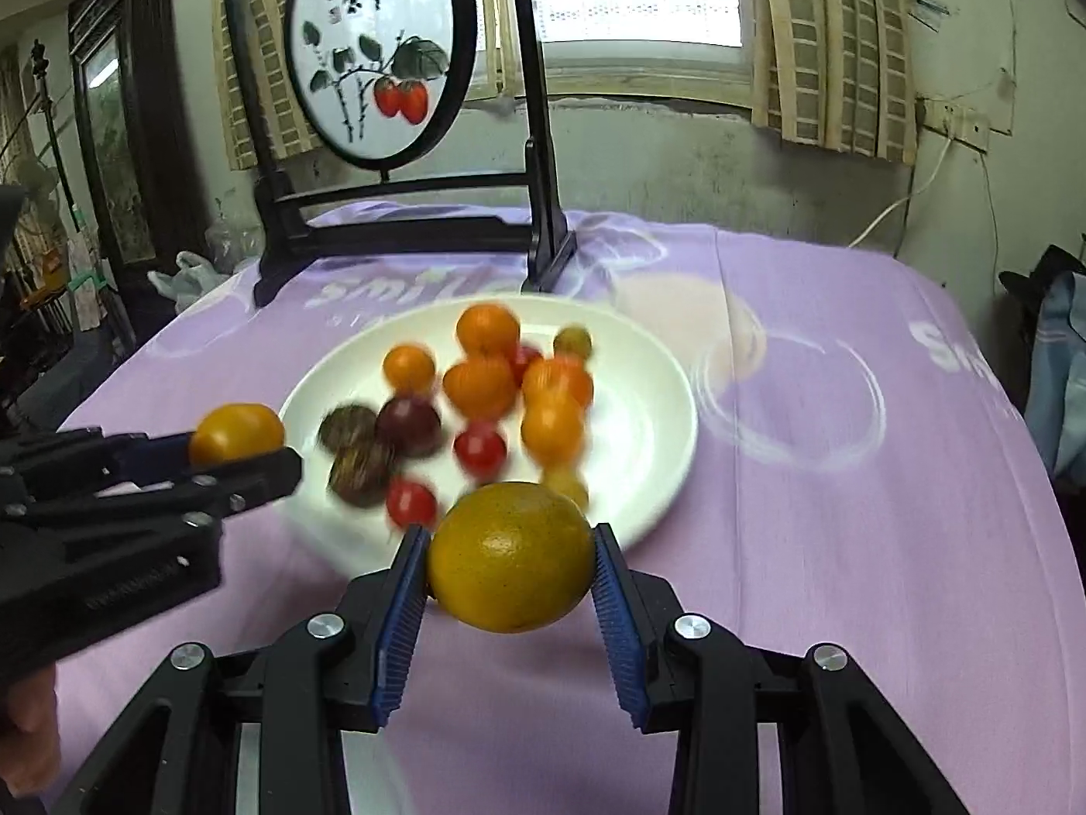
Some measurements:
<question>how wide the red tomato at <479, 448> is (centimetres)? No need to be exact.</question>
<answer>3 centimetres.</answer>
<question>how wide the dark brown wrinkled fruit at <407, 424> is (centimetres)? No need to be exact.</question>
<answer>4 centimetres.</answer>
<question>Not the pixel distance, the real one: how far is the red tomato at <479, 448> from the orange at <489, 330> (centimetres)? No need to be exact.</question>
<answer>10 centimetres.</answer>
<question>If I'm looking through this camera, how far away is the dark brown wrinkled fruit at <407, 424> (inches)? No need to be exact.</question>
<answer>10 inches.</answer>
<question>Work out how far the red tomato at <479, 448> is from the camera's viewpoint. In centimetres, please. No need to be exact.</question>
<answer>25 centimetres.</answer>
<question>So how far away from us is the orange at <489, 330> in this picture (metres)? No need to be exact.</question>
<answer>0.32 metres.</answer>
